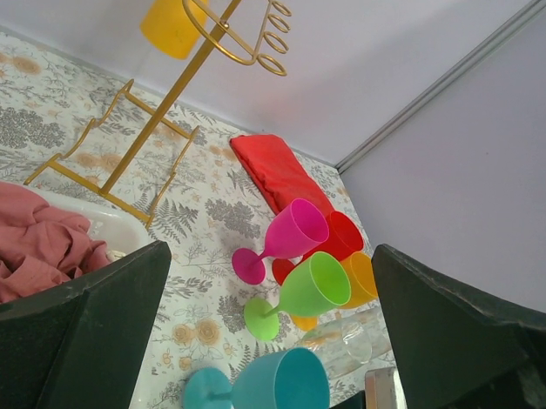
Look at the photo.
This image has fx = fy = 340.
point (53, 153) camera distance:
0.505 m
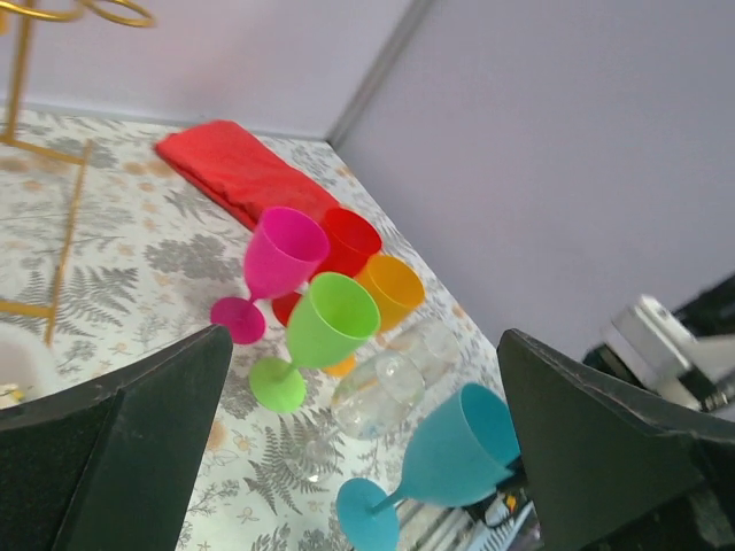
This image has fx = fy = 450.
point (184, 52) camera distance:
0.723 m
